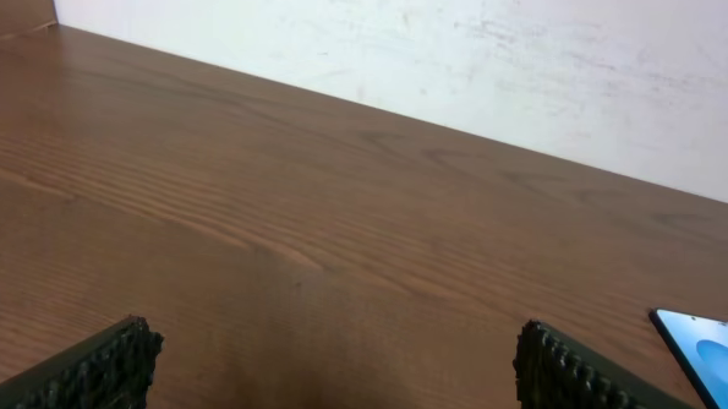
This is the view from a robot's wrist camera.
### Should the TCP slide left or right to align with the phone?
right

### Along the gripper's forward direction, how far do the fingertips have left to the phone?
0.181 m

